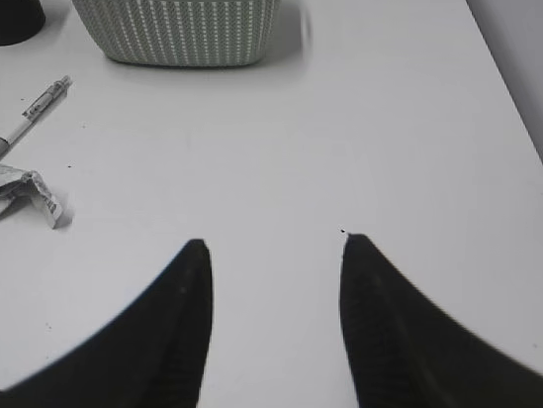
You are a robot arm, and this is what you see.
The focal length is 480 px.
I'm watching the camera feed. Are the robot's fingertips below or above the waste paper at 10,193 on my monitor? The robot's fingertips appear below the waste paper at 10,193 in the frame.
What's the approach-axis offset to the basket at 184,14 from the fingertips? 35.7 cm from the fingertips.
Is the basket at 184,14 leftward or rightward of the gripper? Left, I think.
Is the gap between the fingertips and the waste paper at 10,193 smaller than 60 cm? Yes.
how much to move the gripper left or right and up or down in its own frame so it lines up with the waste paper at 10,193 Move the gripper 20.3 cm left and 9.6 cm down.
